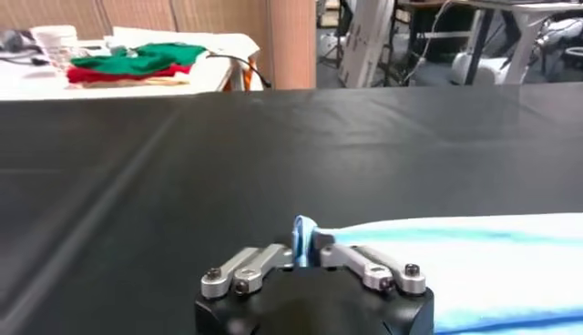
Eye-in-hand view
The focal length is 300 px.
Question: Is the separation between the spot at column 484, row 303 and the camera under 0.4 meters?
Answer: yes

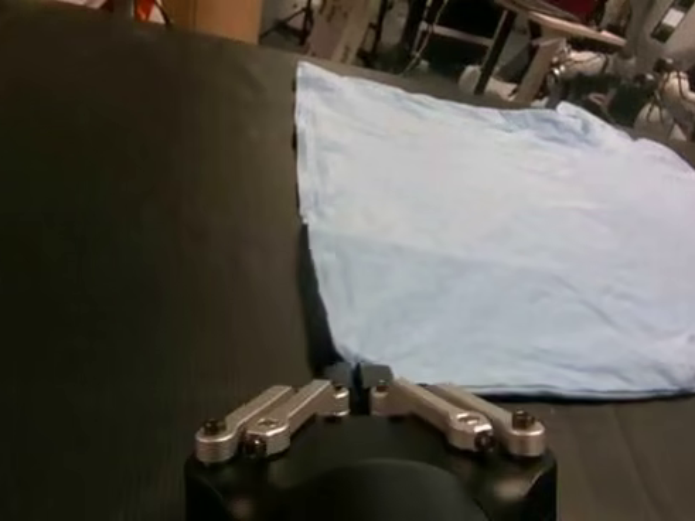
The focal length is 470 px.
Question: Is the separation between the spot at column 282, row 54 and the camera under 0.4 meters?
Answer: no

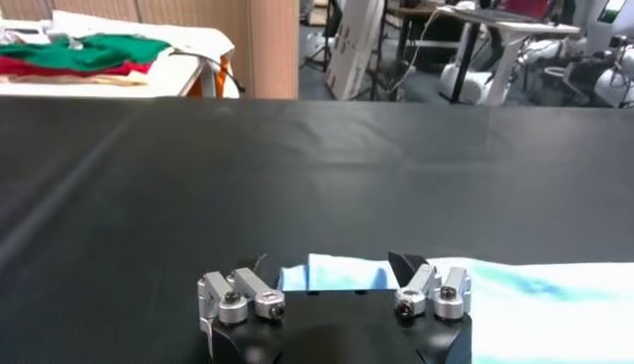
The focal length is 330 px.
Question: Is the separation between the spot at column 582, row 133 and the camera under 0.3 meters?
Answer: no

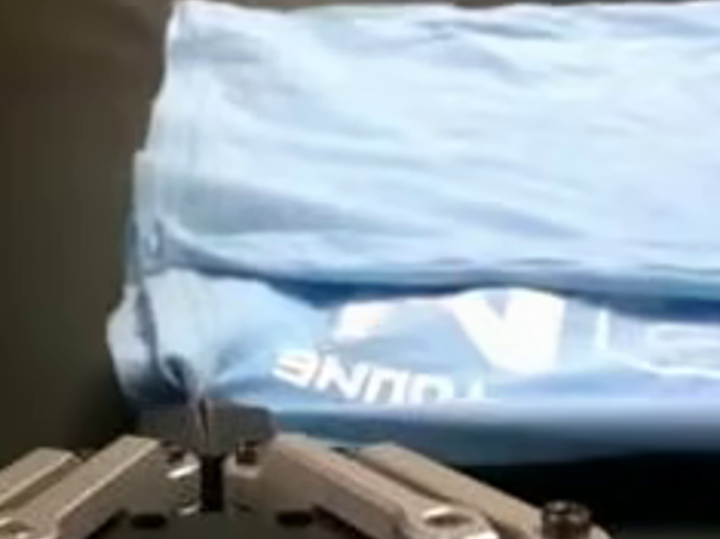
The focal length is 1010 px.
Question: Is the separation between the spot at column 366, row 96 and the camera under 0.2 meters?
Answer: no

